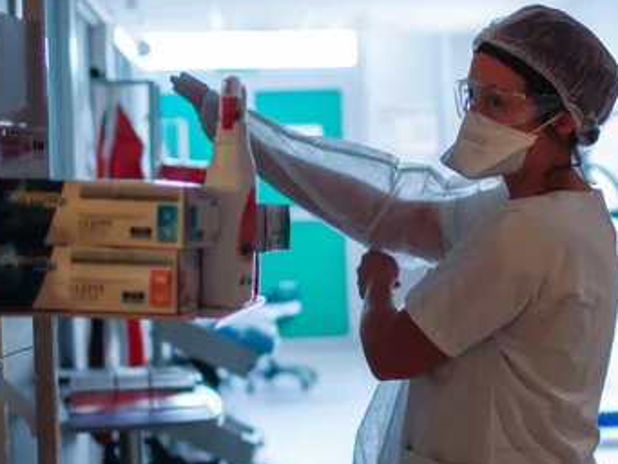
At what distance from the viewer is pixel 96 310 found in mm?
1487

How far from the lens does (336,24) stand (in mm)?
9801

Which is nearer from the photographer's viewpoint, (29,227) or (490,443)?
(29,227)

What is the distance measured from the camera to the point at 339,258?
34.8 ft

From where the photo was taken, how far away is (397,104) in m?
10.5

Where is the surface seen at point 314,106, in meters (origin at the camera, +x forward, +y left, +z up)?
(10.72, -0.05, 1.05)

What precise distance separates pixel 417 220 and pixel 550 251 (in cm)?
44

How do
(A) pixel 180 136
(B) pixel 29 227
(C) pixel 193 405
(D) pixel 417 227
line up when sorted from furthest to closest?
(A) pixel 180 136, (C) pixel 193 405, (D) pixel 417 227, (B) pixel 29 227

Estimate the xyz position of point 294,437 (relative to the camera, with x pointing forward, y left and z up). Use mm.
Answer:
(6997, 80, -1136)

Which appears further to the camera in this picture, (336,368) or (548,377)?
(336,368)

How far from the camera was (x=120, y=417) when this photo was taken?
11.0ft

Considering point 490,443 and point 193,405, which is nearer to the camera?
point 490,443

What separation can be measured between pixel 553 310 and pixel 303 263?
878 centimetres

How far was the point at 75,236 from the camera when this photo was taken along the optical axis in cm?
152

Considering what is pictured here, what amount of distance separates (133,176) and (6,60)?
9.52 ft

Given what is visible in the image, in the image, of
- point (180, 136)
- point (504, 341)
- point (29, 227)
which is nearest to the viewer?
point (29, 227)

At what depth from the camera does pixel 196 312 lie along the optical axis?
152 centimetres

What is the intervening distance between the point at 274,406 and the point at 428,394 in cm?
613

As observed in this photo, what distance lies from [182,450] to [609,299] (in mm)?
4501

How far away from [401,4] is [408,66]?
6.08ft

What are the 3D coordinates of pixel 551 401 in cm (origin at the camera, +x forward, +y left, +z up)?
(186, -36, -25)

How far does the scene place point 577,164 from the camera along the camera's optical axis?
79.3 inches

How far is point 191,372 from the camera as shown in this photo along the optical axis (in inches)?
161
